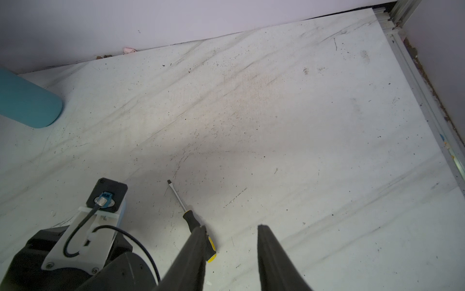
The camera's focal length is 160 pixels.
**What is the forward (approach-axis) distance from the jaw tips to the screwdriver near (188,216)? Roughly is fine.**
Roughly 6in.

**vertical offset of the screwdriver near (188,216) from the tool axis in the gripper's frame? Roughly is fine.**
Down 6in.

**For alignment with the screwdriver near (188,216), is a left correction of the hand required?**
Yes

